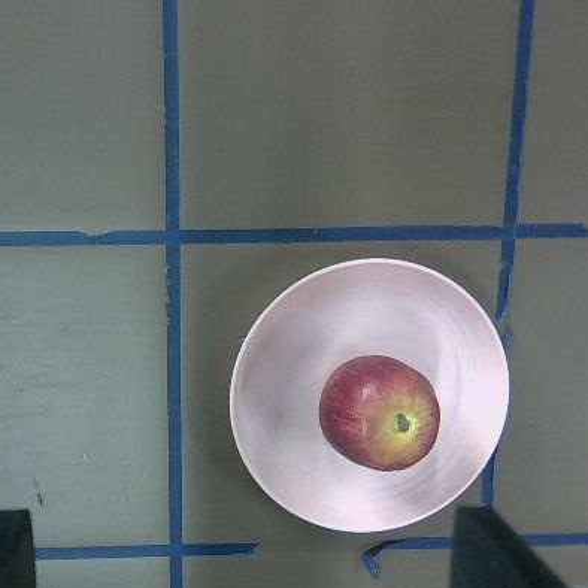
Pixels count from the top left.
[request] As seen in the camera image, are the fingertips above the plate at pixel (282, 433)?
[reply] No.
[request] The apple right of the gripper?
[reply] Yes.
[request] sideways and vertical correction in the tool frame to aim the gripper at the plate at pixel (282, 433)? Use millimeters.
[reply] Right by 47 mm, down by 89 mm.
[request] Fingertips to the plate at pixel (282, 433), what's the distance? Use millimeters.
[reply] 354 mm.
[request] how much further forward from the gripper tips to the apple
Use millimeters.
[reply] 276 mm.
